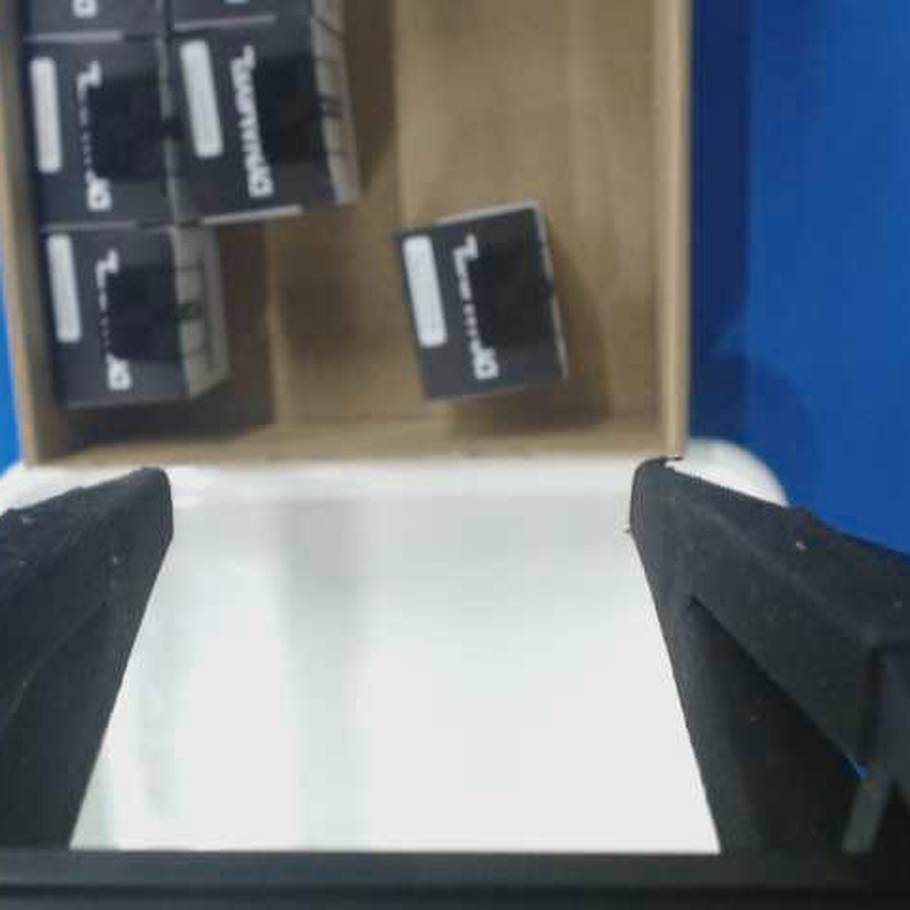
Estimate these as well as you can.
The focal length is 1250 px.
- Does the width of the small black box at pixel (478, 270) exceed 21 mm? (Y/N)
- Y
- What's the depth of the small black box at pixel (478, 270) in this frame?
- 15.8 in
